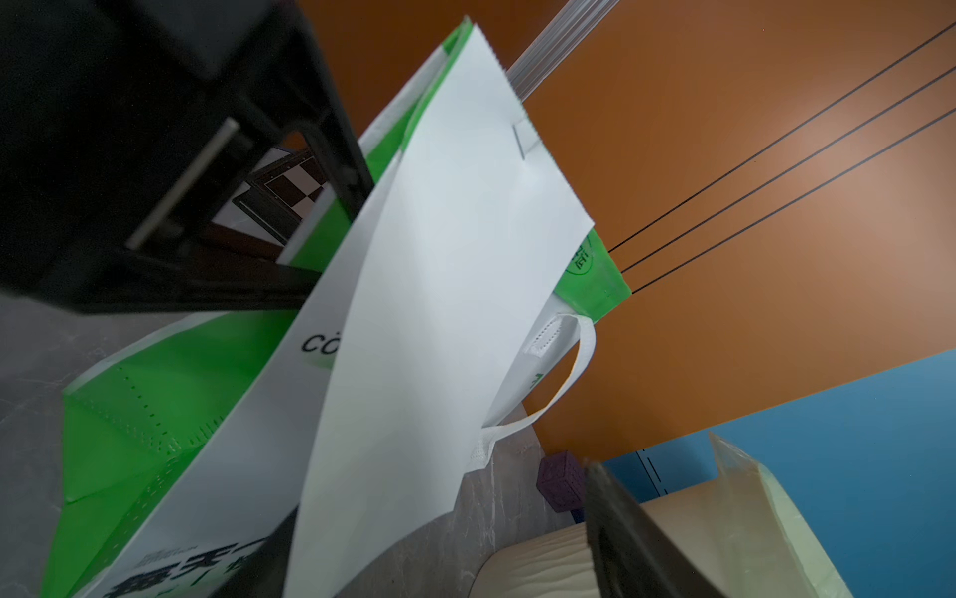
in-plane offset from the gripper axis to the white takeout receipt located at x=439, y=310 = 0.9 centimetres to the left, 3.8 centimetres up
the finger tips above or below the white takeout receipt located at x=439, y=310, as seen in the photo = below
